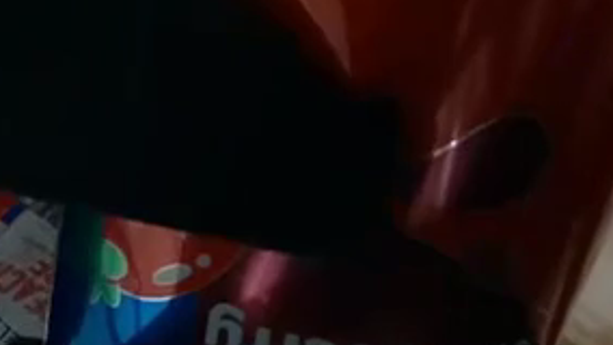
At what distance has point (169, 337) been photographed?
68mm

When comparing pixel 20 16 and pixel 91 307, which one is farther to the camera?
pixel 91 307

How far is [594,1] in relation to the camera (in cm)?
6.2

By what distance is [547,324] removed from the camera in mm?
76

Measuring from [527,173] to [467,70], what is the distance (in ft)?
0.039

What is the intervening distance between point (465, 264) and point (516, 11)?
2.3 centimetres

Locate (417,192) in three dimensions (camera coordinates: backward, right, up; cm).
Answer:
(-6.5, 1.0, -0.2)

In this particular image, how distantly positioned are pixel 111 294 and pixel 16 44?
3.1 centimetres

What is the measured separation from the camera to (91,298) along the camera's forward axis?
71 mm

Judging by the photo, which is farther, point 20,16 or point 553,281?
point 553,281

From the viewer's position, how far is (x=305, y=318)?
0.066 meters

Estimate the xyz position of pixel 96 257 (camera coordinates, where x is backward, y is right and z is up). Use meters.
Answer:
(-0.070, -0.022, -0.009)

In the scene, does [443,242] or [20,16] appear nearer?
[20,16]

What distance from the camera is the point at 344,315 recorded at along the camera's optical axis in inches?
2.61

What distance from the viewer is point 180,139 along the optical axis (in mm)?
58

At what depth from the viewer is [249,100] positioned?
0.197 feet

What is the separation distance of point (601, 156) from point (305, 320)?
0.031m

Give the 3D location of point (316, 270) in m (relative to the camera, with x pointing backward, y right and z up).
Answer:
(-0.065, 0.001, -0.009)

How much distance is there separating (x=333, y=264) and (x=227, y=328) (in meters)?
0.012

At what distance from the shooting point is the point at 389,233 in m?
0.066
